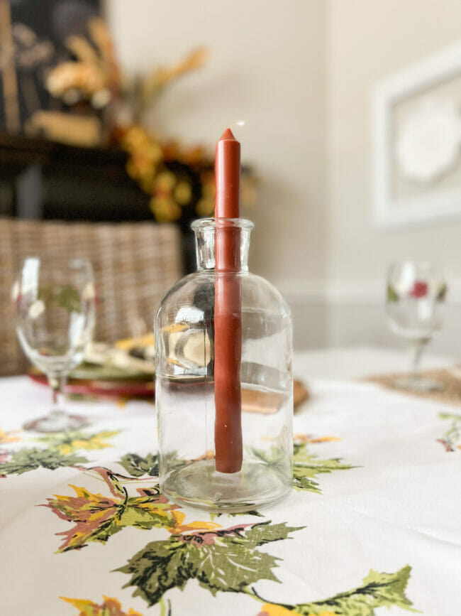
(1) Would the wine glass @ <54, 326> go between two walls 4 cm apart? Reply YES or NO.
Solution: NO
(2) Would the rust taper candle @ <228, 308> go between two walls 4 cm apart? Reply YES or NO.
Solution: YES
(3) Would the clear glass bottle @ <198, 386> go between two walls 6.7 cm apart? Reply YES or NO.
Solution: NO
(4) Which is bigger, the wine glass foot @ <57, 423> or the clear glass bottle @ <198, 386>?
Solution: the clear glass bottle
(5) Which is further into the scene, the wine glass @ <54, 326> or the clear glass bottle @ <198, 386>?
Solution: the wine glass
